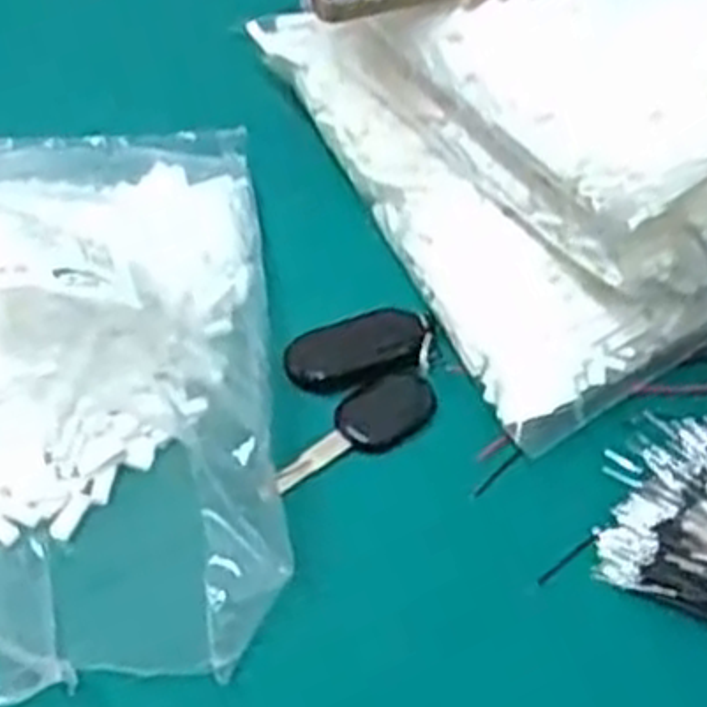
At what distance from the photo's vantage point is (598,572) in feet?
1.487

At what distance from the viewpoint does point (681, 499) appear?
1.443 ft

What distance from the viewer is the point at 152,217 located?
0.561m

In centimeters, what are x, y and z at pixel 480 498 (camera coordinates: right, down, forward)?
(4.9, 5.6, 47.7)

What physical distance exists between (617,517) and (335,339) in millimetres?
134

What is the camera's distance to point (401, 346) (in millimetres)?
502

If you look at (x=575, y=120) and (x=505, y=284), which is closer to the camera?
(x=575, y=120)

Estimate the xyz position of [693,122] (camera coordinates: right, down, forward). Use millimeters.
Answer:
(109, -74, 407)

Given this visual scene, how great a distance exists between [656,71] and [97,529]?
0.252 meters

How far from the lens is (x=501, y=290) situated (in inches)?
19.64

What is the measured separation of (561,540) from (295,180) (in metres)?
0.251

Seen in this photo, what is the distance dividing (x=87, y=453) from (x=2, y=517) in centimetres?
4.0

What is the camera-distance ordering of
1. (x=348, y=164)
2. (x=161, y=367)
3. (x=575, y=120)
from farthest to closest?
(x=348, y=164) > (x=161, y=367) > (x=575, y=120)

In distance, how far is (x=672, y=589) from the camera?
0.436 m

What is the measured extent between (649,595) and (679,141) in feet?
0.519

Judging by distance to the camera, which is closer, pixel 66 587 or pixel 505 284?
pixel 66 587

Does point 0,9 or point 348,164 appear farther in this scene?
point 0,9

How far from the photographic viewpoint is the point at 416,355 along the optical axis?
19.74 inches

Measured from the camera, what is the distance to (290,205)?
24.89 inches

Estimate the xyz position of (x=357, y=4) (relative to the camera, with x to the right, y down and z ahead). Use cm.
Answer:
(0.1, -12.3, 44.9)

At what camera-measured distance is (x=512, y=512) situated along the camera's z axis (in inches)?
18.65

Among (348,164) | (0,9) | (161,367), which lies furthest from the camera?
(0,9)

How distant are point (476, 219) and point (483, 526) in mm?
125
